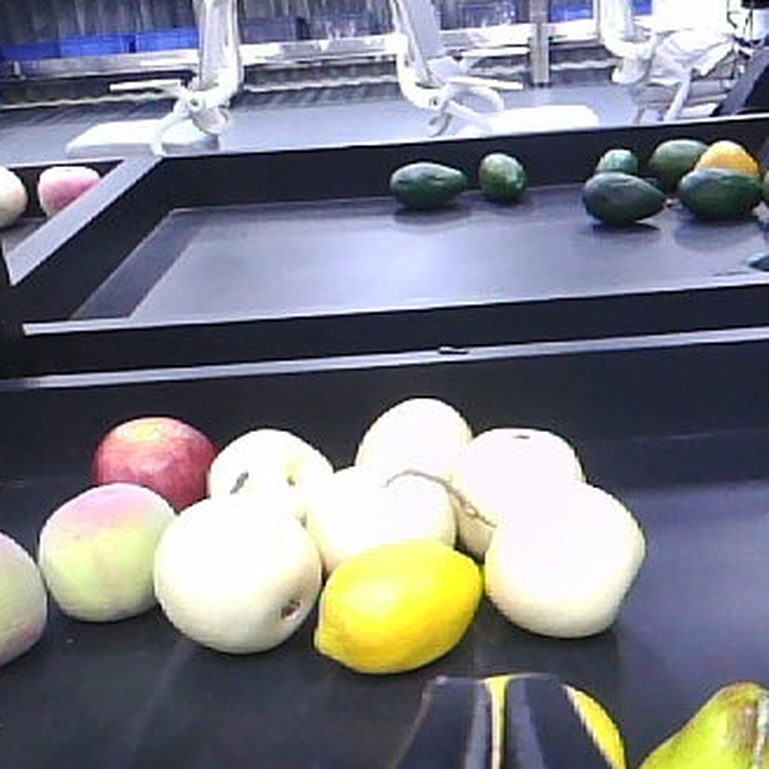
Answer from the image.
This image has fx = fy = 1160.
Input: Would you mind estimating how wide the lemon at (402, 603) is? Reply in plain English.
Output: 8.1cm wide.
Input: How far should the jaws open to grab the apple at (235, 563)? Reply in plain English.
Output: Something like 8.4cm.
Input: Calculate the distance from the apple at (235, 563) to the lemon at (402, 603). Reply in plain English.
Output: It comes to 9.1cm.
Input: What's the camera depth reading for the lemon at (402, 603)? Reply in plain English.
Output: 57.7cm.
